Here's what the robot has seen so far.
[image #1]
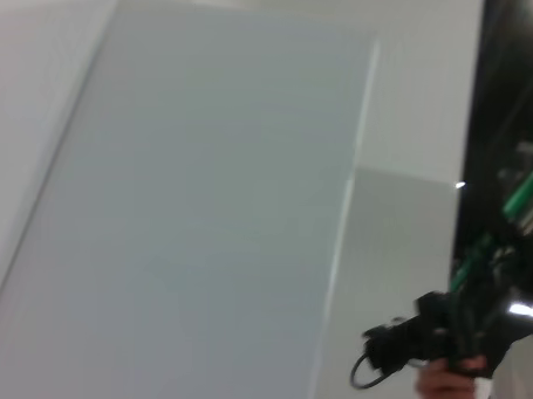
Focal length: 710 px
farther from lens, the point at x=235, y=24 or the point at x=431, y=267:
the point at x=431, y=267
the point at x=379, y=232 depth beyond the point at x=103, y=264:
1.10m
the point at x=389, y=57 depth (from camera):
2.24m
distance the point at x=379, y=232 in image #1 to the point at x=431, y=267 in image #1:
0.17m
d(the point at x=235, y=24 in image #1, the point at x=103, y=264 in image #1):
0.40m
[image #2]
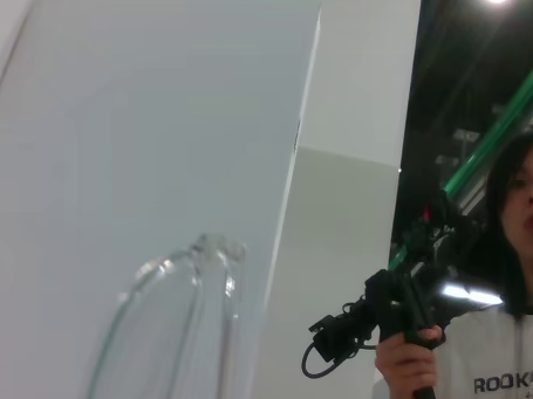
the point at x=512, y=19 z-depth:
3.84m
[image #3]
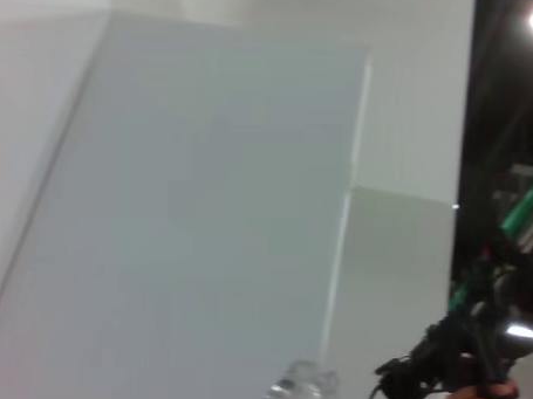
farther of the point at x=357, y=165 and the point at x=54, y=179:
the point at x=357, y=165
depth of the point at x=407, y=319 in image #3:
1.91m
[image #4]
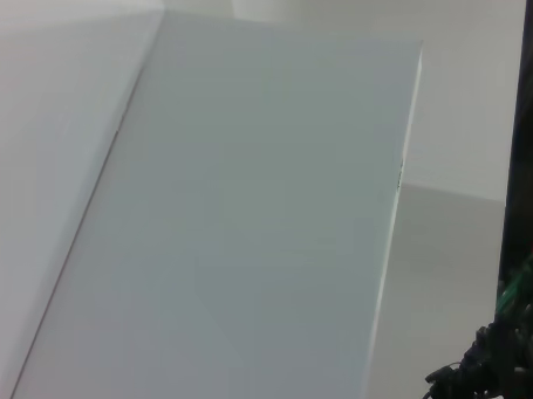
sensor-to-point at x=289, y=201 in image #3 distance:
0.93m
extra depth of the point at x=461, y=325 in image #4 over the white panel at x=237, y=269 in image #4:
0.98m
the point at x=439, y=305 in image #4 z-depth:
1.90m
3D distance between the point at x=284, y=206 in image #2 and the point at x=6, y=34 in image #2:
0.42m
